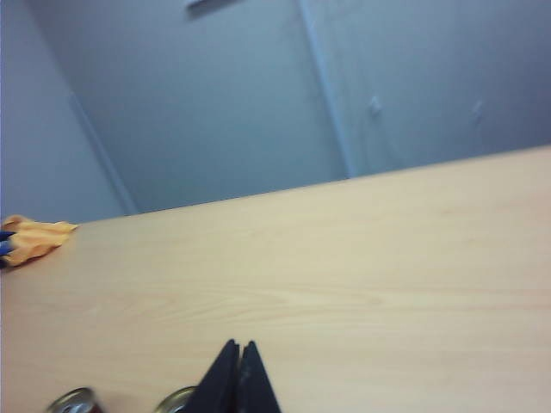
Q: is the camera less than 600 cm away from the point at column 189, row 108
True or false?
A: True
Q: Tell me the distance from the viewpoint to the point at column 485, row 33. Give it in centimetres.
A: About 156.3 cm
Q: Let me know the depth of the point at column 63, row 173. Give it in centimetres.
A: About 241.8 cm
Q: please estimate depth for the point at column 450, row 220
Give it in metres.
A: About 0.506 m
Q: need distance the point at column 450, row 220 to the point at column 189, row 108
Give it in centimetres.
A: About 197.8 cm
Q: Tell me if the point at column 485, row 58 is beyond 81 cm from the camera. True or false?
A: True
